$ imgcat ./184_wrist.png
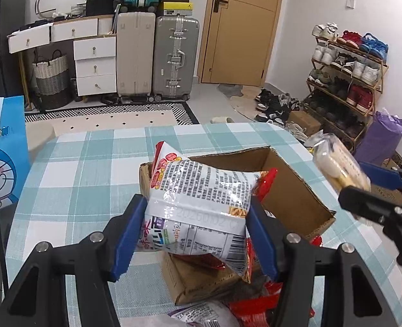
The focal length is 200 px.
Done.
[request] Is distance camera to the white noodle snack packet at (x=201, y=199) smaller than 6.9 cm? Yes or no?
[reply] no
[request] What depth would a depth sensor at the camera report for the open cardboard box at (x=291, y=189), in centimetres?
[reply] Depth: 31.6 cm.
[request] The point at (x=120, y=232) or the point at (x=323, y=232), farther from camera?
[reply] The point at (x=323, y=232) lies farther out.
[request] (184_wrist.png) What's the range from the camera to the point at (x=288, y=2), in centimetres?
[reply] About 199.2 cm from the camera.
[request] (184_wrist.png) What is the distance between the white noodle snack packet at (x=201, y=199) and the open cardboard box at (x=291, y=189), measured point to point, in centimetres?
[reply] Approximately 25.1 cm.
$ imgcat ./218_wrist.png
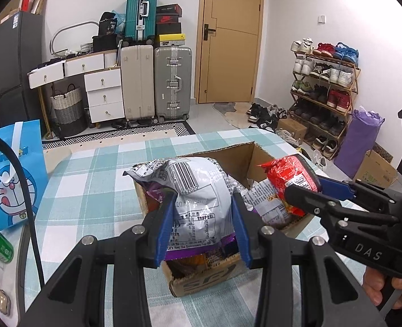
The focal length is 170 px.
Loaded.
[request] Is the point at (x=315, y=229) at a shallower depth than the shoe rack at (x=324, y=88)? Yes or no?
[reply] yes
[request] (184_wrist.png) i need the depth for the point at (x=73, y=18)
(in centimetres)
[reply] I'd estimate 121.9 cm.
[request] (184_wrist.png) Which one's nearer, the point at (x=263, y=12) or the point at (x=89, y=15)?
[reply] The point at (x=89, y=15).
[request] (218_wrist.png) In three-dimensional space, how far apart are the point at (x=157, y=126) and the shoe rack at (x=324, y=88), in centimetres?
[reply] It comes to 203.0 cm.
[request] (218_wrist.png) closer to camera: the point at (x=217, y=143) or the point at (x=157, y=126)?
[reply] The point at (x=217, y=143) is closer to the camera.
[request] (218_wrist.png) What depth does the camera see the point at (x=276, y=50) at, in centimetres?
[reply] Estimated at 215.8 cm.
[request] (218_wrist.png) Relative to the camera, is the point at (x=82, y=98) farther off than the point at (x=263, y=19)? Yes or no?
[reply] no
